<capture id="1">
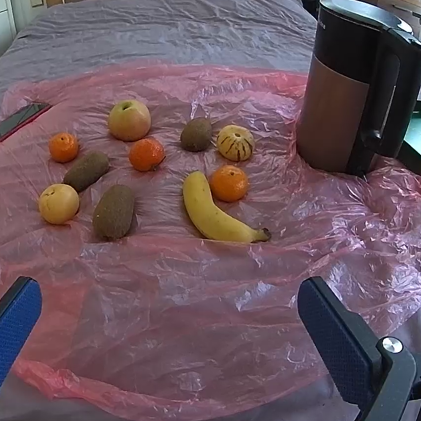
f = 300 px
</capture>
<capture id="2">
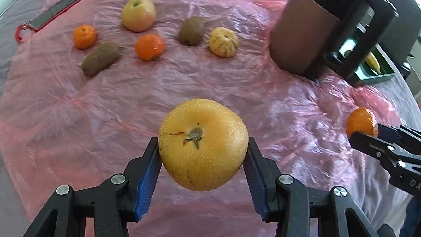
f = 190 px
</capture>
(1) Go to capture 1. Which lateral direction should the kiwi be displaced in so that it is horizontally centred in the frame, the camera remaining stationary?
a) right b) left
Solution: a)
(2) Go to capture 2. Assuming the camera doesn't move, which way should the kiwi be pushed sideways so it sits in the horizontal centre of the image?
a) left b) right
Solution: b)
